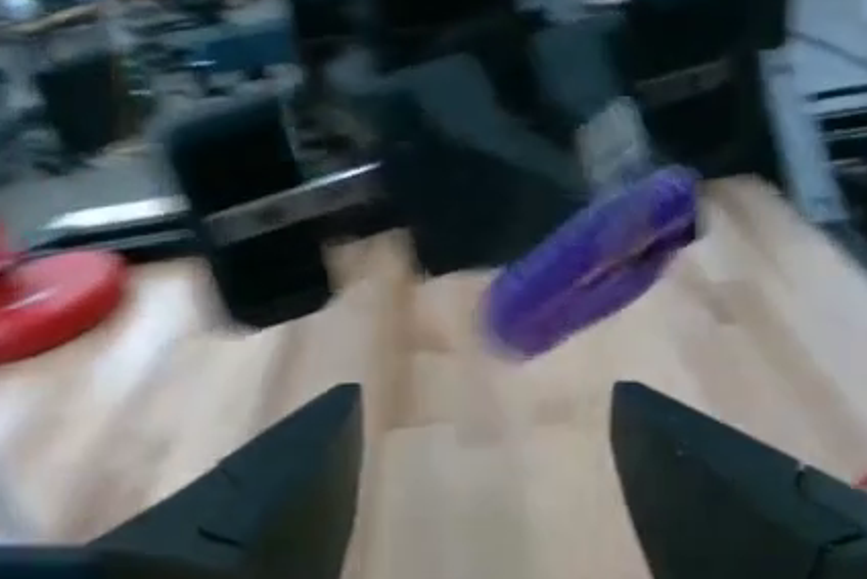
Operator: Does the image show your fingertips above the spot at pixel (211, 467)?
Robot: yes
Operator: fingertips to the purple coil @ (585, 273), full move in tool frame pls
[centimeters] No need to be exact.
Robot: right by 2 cm; up by 2 cm; forward by 1 cm
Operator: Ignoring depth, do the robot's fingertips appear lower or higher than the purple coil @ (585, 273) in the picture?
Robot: lower
